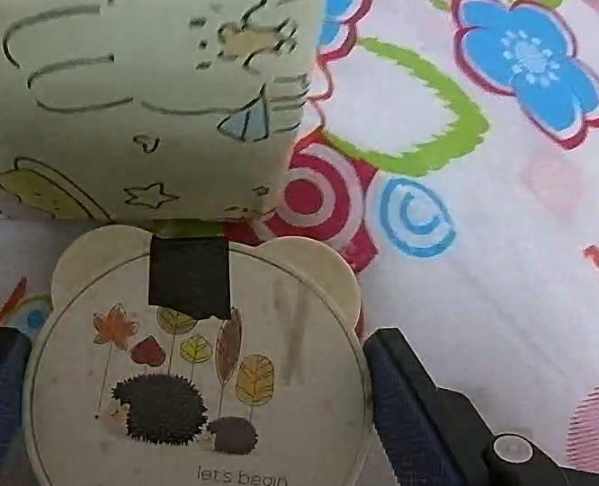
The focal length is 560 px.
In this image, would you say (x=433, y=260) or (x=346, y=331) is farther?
(x=433, y=260)

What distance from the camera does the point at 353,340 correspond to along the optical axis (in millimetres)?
119

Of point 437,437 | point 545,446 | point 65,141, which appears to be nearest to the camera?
point 437,437

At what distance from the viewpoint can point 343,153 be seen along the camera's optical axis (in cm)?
17.8

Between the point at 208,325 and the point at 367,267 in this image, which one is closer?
the point at 208,325

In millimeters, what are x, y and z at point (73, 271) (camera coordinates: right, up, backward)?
(-49, -7, -114)

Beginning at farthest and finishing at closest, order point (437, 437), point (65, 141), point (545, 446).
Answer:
point (545, 446)
point (65, 141)
point (437, 437)

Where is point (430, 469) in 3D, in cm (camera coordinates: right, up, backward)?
(2.3, -3.7, -8.5)

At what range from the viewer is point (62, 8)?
0.075m

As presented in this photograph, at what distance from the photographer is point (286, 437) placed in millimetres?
108

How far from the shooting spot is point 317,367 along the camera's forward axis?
0.115 metres

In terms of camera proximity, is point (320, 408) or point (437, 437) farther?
point (320, 408)

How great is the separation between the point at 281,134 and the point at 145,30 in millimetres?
43

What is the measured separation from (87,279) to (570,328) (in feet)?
0.481

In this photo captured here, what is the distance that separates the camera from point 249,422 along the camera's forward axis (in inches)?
4.27

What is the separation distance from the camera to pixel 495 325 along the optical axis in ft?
0.532

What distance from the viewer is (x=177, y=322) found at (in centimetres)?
11.3

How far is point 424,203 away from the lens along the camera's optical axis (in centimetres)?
17.5

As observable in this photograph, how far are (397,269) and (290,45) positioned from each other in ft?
0.287

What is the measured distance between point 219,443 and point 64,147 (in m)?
0.070

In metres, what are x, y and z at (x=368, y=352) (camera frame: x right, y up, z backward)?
(0.015, -0.023, -0.117)

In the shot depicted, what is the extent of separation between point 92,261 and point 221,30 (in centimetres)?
5.9
